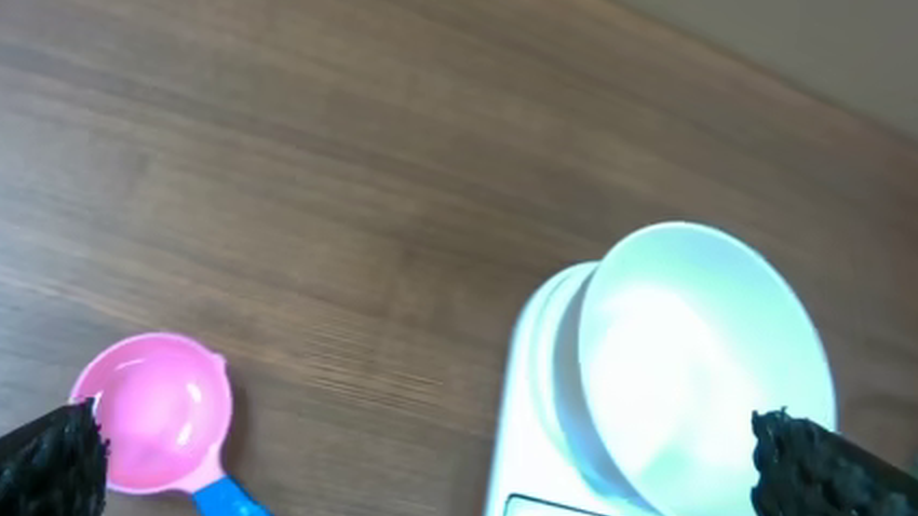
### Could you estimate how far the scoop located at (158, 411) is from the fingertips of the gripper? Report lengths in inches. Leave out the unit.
12.2

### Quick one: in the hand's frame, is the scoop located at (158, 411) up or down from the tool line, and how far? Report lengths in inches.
7.2 down

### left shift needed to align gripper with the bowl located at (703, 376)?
no

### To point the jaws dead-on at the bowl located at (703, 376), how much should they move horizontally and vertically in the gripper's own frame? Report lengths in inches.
6.4 right, then 8.7 down

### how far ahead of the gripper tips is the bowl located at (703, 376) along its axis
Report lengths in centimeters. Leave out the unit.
27.5

